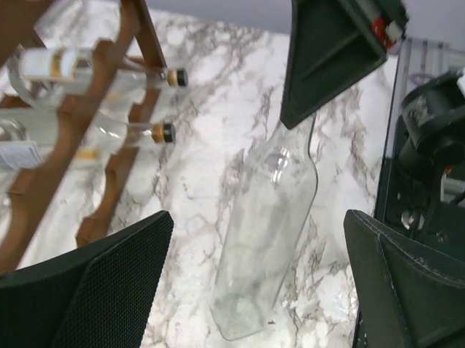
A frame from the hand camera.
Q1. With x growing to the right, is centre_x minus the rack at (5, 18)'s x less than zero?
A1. no

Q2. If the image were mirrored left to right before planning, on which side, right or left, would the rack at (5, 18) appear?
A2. right

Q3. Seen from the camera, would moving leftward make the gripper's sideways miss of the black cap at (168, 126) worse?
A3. no

